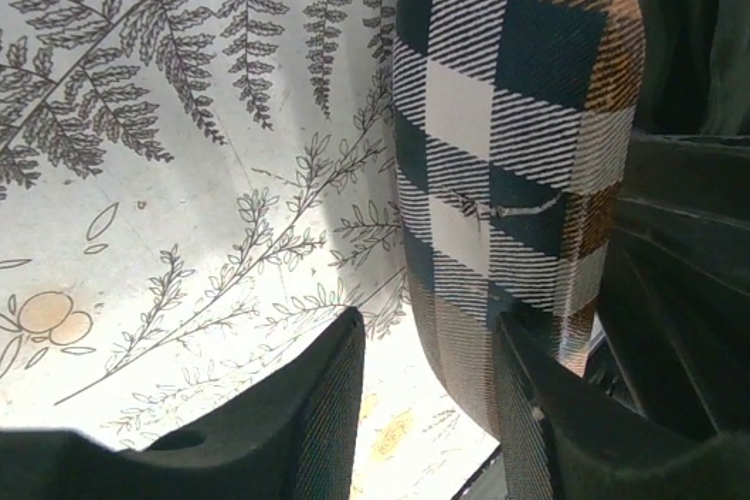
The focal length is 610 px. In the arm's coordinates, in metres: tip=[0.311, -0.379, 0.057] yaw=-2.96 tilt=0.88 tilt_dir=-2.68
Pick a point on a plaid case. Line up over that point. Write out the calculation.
Plaid case: at (521, 26)
Spot straight below the gripper: (305, 241)
Offset right in the image ≈ 0.010 m
Offset up in the image ≈ 0.071 m
Image right, in the arm's axes = (cos(yaw), sin(yaw)) = (cos(-2.96), sin(-2.96)) = (-0.984, -0.181)
Image up, in the arm's axes = (-sin(yaw), cos(yaw)) = (0.181, -0.984)
Move = offset right * image right + offset up * image up = 0.010 * (-0.984, -0.181) + 0.071 * (0.181, -0.984) = (0.003, -0.072) m
Goal = tip + move = (0.311, -0.379) + (0.003, -0.072) = (0.314, -0.451) m
Distance to move = sqrt(0.003^2 + (-0.072)^2) = 0.072 m
Already lined up (within 0.02 m)? 0.072 >= 0.02, so no
